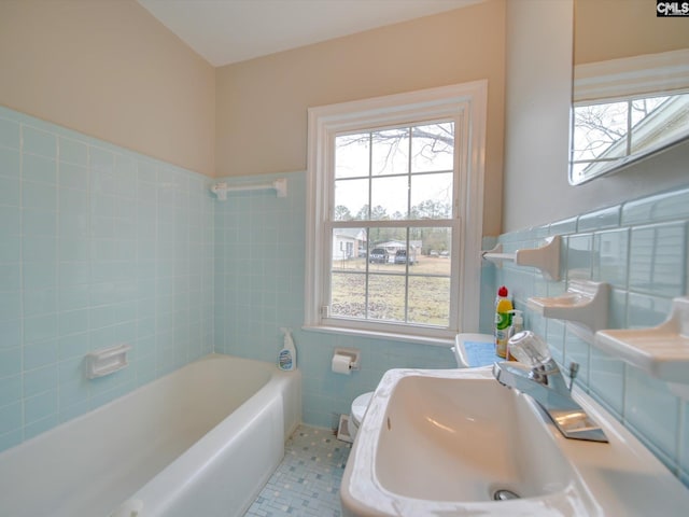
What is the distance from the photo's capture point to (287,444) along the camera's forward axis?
63.0 inches

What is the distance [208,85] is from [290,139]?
0.76 metres

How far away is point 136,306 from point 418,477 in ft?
5.24

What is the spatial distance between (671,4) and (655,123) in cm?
19

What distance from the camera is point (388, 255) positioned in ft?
5.53

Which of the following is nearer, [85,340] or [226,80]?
[85,340]

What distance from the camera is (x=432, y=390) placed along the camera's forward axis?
30.8 inches

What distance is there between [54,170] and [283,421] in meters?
1.62

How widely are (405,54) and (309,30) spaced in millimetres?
593

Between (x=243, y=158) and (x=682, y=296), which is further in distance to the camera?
(x=243, y=158)

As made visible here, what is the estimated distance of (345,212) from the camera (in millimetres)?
1783

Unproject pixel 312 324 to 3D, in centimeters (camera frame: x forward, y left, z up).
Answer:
(177, 21, -43)

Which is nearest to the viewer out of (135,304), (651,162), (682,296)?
(682,296)

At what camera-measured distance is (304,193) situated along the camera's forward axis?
1.75 meters

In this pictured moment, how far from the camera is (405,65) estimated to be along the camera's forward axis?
1543 mm

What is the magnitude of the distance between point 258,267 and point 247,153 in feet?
2.64

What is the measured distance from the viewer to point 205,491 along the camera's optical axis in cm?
97

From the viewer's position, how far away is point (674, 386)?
36 centimetres

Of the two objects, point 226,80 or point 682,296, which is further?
point 226,80

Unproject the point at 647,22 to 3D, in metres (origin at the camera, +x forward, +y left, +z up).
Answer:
(0.50, -0.56, 0.44)

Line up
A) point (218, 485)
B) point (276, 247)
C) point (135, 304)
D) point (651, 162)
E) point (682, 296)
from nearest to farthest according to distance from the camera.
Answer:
point (682, 296)
point (651, 162)
point (218, 485)
point (135, 304)
point (276, 247)

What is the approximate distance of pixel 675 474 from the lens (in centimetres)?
38

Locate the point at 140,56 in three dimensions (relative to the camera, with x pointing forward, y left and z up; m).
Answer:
(1.49, 1.12, 1.11)
